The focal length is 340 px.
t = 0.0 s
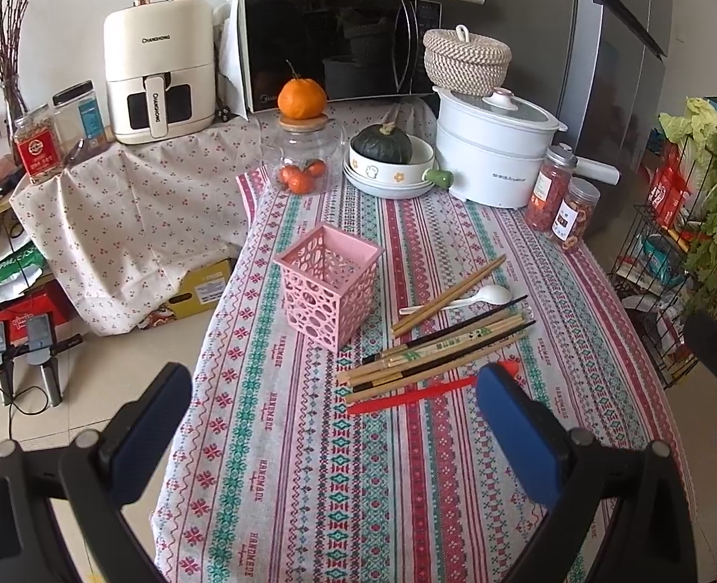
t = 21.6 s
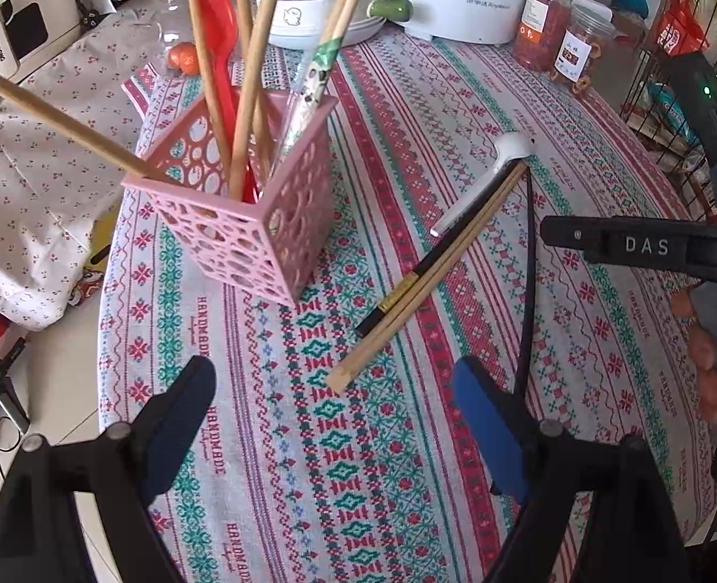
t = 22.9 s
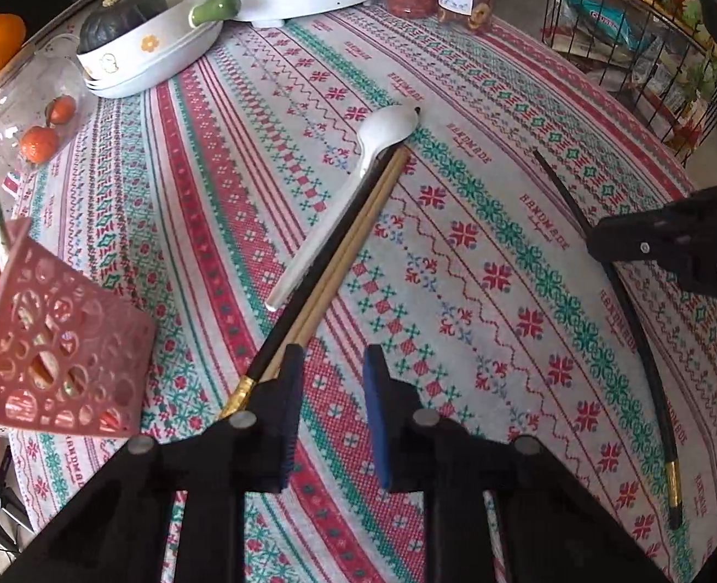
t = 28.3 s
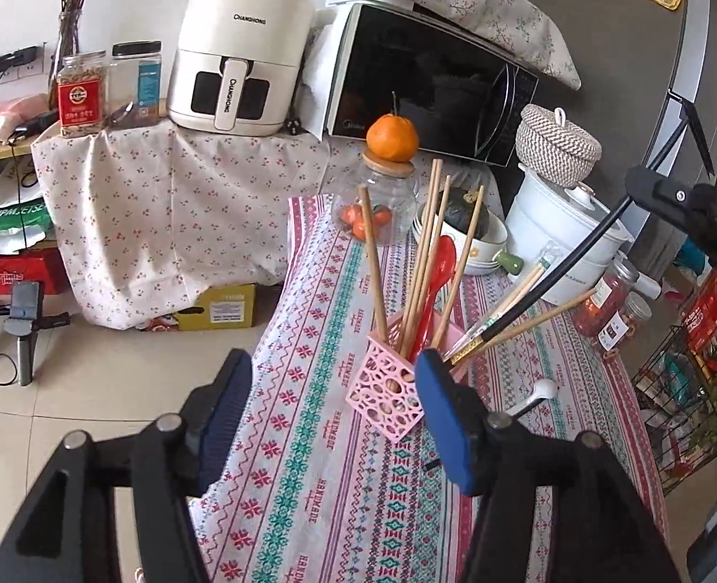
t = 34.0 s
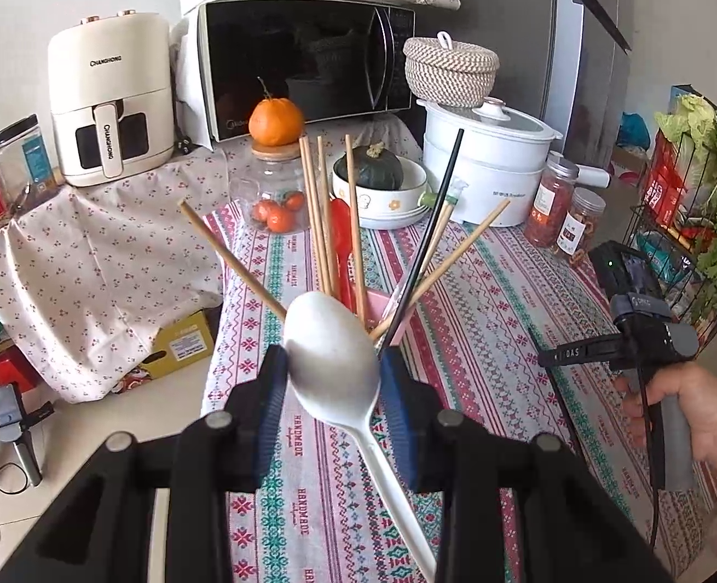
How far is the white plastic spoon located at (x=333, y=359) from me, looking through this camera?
Maybe 12.1 centimeters.
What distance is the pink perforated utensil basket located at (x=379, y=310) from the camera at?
The pink perforated utensil basket located at (x=379, y=310) sits about 27.3 centimeters away.
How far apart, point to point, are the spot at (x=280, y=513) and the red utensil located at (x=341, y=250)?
Best guess: 21.7 centimeters.
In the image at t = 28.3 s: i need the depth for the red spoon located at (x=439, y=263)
The red spoon located at (x=439, y=263) sits about 28.7 centimeters away.
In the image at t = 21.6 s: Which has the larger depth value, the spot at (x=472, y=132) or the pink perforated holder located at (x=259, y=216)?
That's the spot at (x=472, y=132).
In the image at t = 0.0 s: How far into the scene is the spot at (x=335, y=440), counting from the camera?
I'd say 28.2 centimeters.
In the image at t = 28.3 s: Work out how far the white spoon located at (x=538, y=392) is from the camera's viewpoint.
Looks like 36.6 centimeters.
